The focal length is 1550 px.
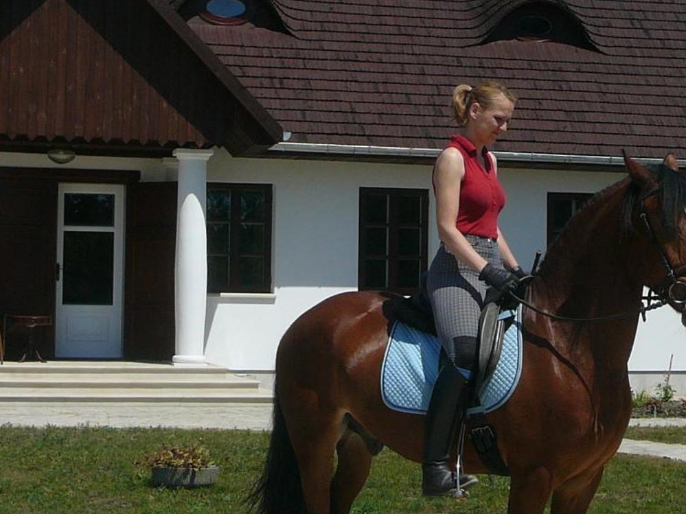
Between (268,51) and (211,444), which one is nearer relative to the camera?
(211,444)

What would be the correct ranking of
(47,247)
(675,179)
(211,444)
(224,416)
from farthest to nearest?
(47,247), (224,416), (211,444), (675,179)

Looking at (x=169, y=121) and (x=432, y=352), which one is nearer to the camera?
(x=432, y=352)

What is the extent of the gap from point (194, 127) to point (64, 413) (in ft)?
14.0

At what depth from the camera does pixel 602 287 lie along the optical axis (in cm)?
677

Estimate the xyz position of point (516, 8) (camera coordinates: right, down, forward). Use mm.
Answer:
(2683, -3847, 23797)

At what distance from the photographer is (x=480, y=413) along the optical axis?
676 centimetres

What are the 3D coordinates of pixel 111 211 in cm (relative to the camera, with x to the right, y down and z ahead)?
(-326, -65, 2226)

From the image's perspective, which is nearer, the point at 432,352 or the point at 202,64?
the point at 432,352

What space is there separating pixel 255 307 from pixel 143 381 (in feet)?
8.63

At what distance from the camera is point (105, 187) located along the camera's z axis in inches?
874

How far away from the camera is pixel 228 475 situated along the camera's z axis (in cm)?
1305

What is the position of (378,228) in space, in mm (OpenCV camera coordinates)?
(505, -415, 22288)

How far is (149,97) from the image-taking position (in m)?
19.9

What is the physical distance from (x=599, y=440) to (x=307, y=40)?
16901mm

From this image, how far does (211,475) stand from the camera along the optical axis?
40.9 ft

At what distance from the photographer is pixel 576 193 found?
22748mm

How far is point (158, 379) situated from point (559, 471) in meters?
13.5

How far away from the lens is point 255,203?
2209 centimetres

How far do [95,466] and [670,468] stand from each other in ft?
17.0

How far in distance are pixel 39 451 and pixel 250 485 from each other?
2.47m

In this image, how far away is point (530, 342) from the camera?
6.77m

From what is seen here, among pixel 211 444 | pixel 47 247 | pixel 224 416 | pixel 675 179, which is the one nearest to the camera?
pixel 675 179
